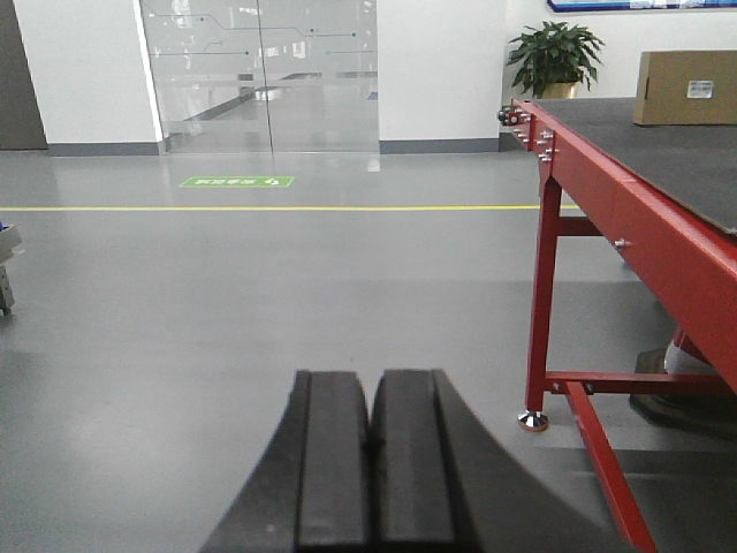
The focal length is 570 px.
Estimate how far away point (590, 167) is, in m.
1.016
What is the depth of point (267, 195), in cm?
349.8
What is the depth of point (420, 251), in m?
2.559
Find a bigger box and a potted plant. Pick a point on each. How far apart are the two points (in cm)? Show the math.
Bigger box: at (686, 86), depth ≈ 126.4 cm
Potted plant: at (556, 54), depth ≈ 393.4 cm
Gap across the image ≈ 117.0 cm
Depth gap = 393.4 - 126.4 = 267.0 cm
Distance = √(gap across the image² + depth gap²) = √(117.0² + 267.0²) = 291.5 cm
